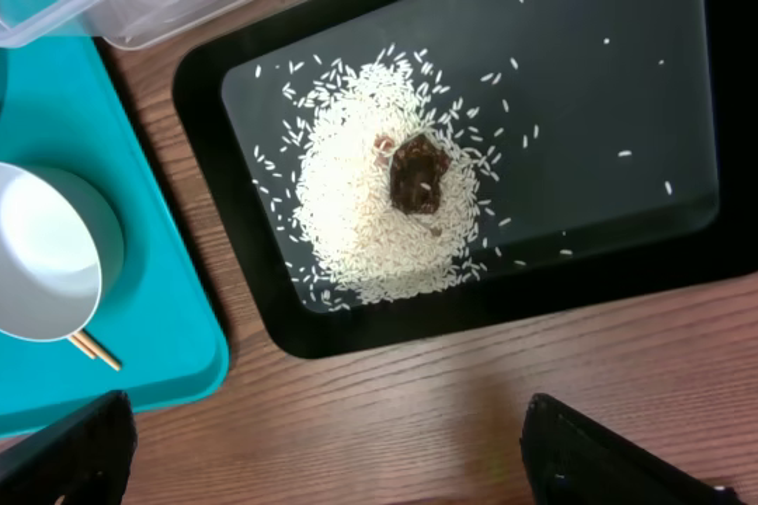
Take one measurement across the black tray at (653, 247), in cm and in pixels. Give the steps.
Actual size ≈ 26.6 cm
Opposite edges: (217, 199), (721, 98)
Size in the image = sqrt((721 - 217)^2 + (199 - 98)^2) = 514 px
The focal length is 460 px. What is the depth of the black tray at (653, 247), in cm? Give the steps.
Depth = focal length * actual size / size in the image = 460 * 26.6 / 514 = 23.8 cm
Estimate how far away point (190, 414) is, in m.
0.370
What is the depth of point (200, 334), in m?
0.337
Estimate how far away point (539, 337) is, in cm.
29.1
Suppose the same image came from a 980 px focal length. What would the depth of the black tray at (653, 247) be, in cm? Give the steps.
Depth = focal length * actual size / size in the image = 980 * 26.6 / 514 = 50.7 cm
